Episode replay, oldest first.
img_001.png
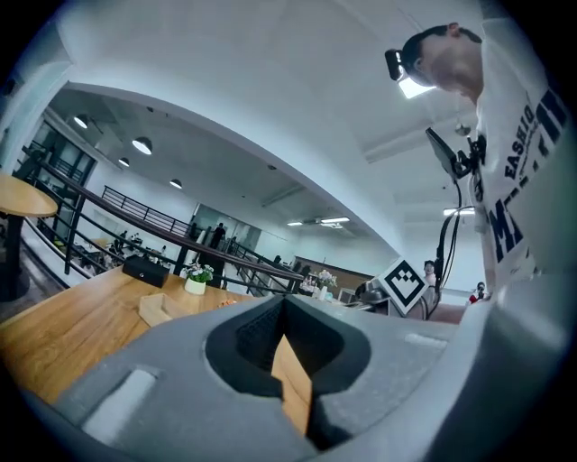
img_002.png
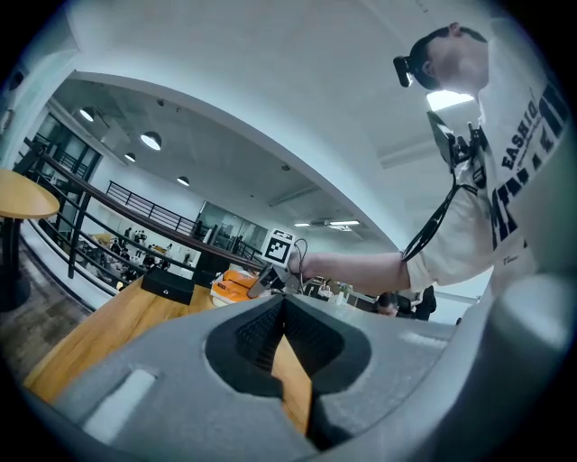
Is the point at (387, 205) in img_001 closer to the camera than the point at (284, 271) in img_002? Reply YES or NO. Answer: NO
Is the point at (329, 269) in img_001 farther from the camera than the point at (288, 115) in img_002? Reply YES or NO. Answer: YES
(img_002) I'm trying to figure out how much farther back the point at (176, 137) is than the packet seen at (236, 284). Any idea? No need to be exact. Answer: 315 cm
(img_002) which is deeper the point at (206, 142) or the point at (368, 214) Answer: The point at (206, 142)
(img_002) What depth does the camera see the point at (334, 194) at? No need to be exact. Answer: 179 cm
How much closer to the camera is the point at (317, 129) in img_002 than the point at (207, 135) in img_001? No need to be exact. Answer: 155 cm
